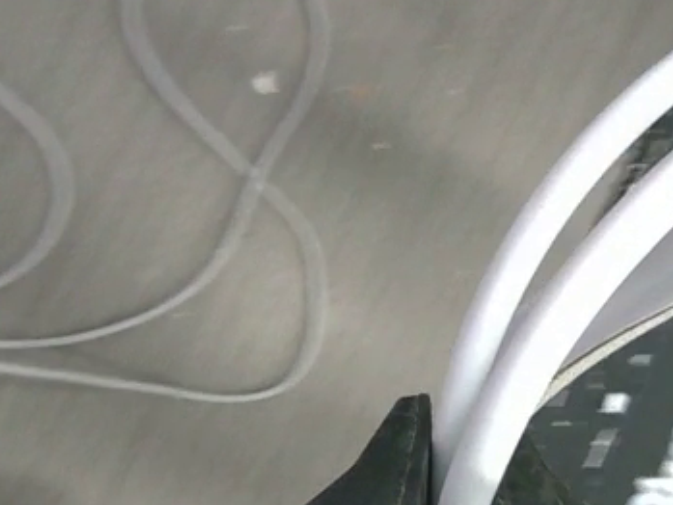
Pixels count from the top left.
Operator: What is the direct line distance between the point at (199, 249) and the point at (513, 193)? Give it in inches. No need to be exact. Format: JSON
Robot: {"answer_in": 7}
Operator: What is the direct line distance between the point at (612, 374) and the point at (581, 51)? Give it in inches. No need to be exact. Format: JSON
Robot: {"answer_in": 7}
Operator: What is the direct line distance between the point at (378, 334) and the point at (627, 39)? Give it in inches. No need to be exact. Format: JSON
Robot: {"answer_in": 9}
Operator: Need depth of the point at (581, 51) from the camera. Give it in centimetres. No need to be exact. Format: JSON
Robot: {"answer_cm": 45}
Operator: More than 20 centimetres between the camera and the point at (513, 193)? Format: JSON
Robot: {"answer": true}
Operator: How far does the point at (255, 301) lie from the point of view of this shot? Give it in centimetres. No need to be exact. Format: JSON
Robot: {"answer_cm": 41}
